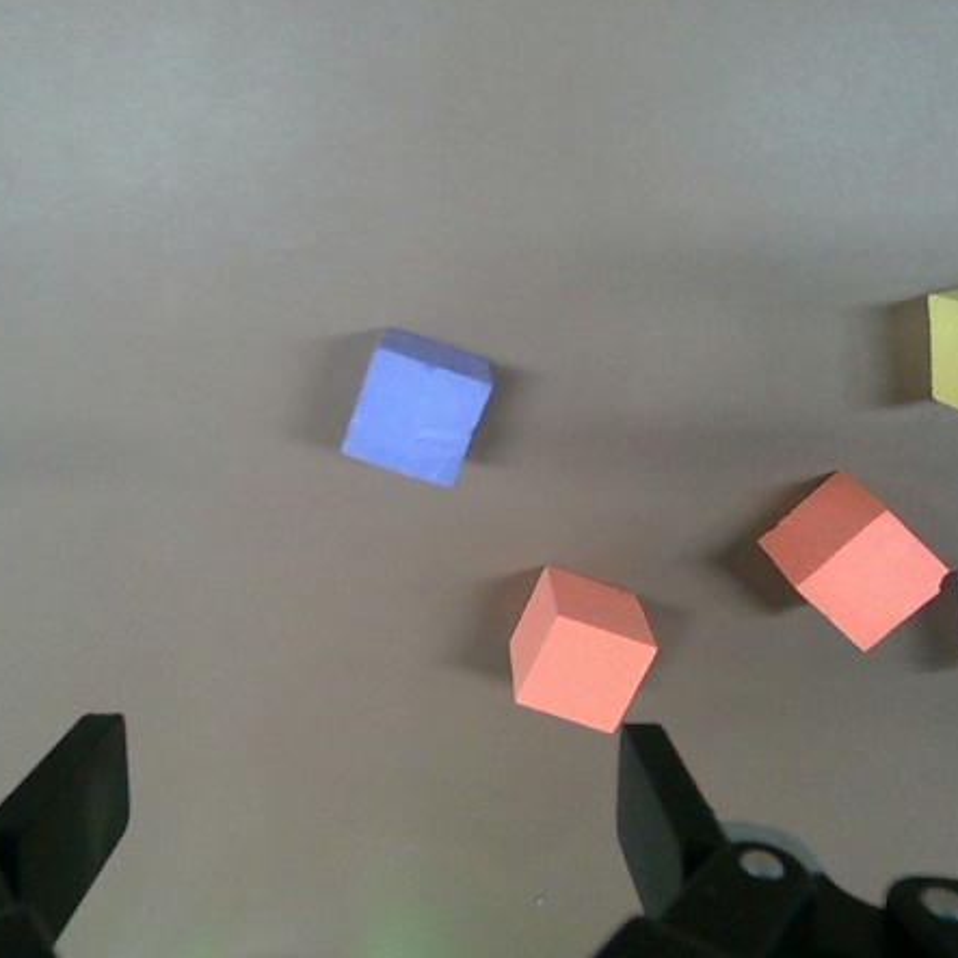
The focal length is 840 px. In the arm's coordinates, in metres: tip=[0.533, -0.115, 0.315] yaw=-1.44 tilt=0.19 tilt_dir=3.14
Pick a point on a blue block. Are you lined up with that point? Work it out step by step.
Blue block: pixel (427, 390)
Spot straight below the gripper: (417, 429)
Gap right in the image ≈ 0.005 m
Gap up in the image ≈ 0.020 m
Image right, in the arm's axes = (cos(yaw), sin(yaw)) = (cos(-1.44), sin(-1.44)) = (0.130, -0.991)
Image up, in the arm's axes = (-sin(yaw), cos(yaw)) = (0.991, 0.130)
Move = gap right × image right + gap up × image up = 0.005 × (0.130, -0.991) + 0.020 × (0.991, 0.130) = (0.020, -0.002) m
Target = tip + move = (0.533, -0.115) + (0.020, -0.002) = (0.553, -0.117) m
Length of the move = √(0.020² + (-0.002)²) = 0.02010 m
Lined up (within 0.02 m)? 0.02010 ≥ 0.02, so no
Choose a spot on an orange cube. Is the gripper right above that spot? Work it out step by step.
Orange cube: pixel (584, 645)
Spot straight below the gripper: (417, 429)
Gap right in the image ≈ 0.087 m
Gap up in the image ≈ -0.122 m
Image right, in the arm's axes = (cos(yaw), sin(yaw)) = (cos(-1.44), sin(-1.44)) = (0.130, -0.991)
Image up, in the arm's axes = (-sin(yaw), cos(yaw)) = (0.991, 0.130)
Move = gap right × image right + gap up × image up = 0.087 × (0.130, -0.991) + (-0.122) × (0.991, 0.130) = (-0.110, -0.102) m
Target = tip + move = (0.533, -0.115) + (-0.110, -0.102) = (0.423, -0.217) m
Length of the move = √((-0.110)² + (-0.102)²) = 0.150 m
Lined up (within 0.02 m)? 0.150 ≥ 0.02, so no
